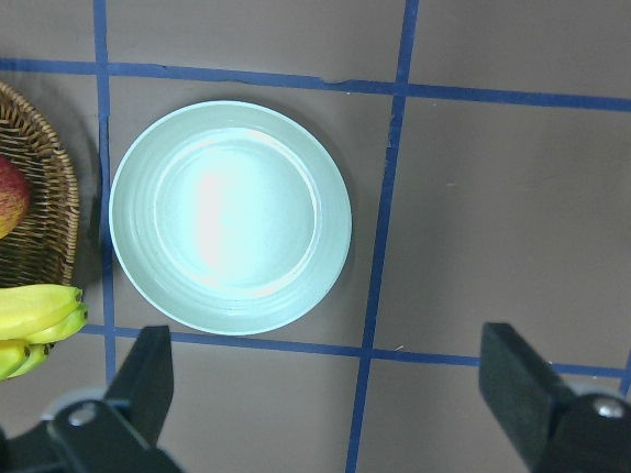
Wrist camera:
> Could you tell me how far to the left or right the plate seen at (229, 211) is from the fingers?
left 2.7 in
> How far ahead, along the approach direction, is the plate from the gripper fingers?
approximately 10.8 in
